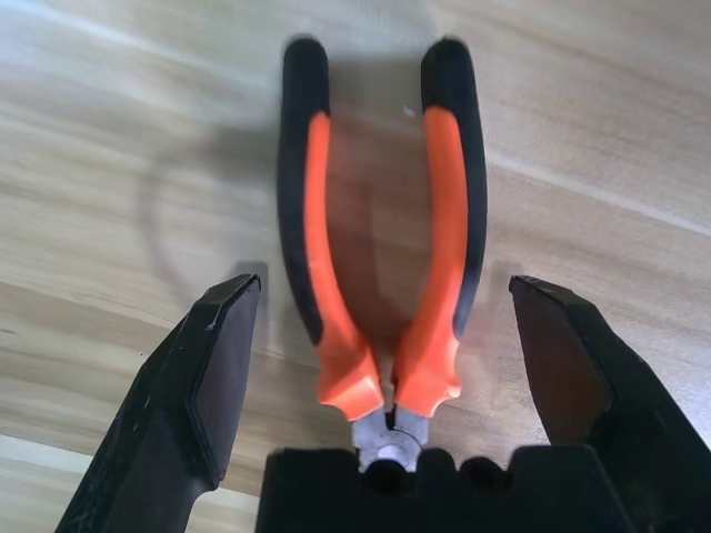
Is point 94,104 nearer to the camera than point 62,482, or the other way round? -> Point 94,104.
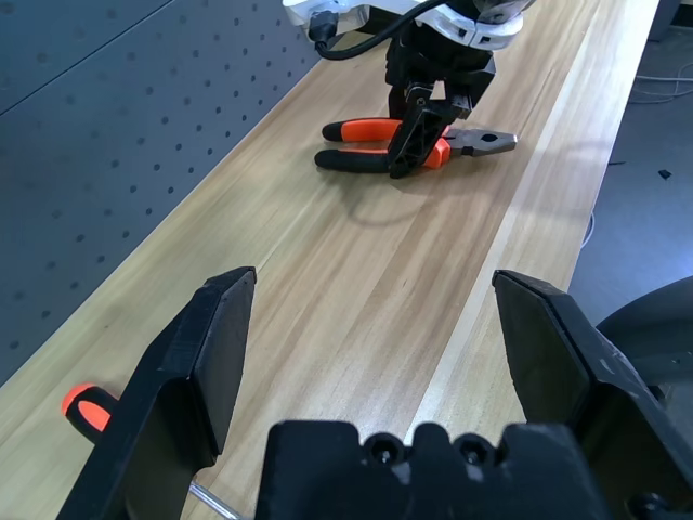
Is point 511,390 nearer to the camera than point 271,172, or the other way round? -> Point 511,390.
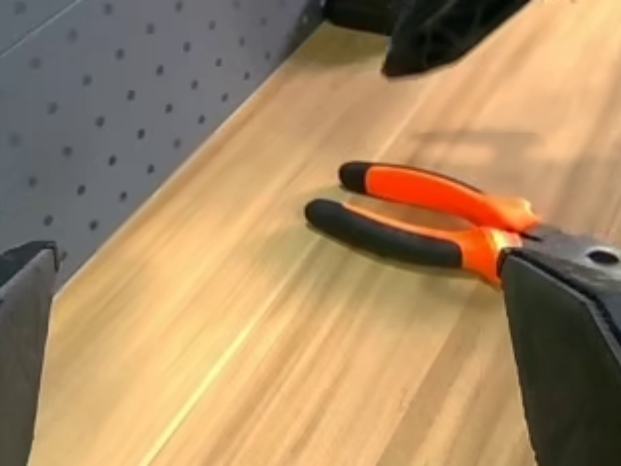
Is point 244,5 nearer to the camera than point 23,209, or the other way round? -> Point 23,209.
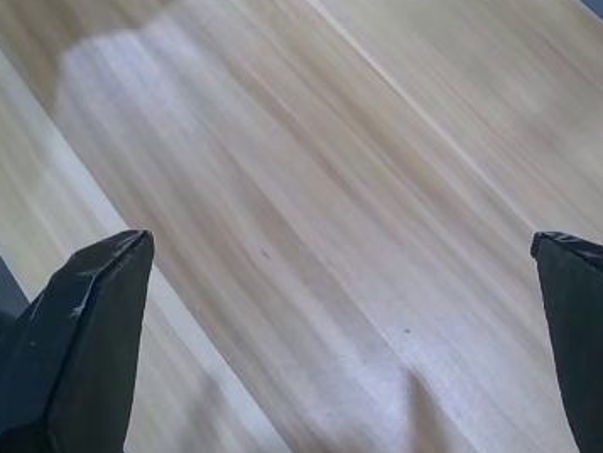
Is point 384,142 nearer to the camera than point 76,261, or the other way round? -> Point 76,261.
